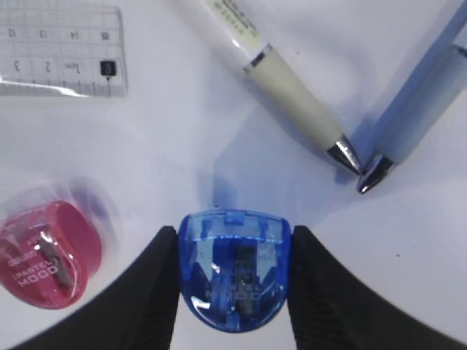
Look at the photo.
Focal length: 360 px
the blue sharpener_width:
32 mm.
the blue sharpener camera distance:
107 mm.
